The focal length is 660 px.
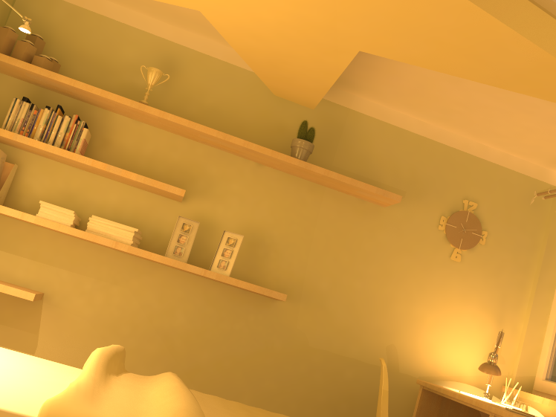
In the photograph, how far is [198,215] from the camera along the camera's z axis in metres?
4.16

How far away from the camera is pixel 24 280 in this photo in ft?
12.9

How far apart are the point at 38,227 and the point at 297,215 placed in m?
1.57

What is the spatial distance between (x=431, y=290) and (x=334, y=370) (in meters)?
0.85

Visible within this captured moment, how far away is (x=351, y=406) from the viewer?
4.21 m

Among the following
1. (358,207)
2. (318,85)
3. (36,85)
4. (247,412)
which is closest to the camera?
(247,412)

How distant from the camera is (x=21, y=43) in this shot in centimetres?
382

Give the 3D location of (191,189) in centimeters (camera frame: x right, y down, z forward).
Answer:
(-54, -12, 417)

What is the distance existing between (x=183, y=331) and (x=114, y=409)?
2040 millimetres

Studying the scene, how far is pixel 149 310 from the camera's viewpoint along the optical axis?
4.04 m

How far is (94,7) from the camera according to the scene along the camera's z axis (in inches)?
164

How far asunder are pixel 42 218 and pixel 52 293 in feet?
1.65

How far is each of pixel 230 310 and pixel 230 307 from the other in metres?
0.02

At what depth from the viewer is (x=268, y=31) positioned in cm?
327

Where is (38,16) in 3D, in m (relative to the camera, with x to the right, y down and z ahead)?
(-1.46, -1.17, 4.11)

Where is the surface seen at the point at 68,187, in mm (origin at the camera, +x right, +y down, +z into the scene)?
(-1259, -125, 4033)

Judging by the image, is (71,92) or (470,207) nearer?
(71,92)

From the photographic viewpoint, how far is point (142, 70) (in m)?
4.19

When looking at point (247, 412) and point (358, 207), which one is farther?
point (358, 207)

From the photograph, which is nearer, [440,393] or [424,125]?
[440,393]

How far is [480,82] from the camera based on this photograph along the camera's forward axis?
10.1 feet

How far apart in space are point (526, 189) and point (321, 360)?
6.24 feet

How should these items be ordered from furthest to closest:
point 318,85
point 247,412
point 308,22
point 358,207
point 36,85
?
point 358,207, point 36,85, point 318,85, point 308,22, point 247,412
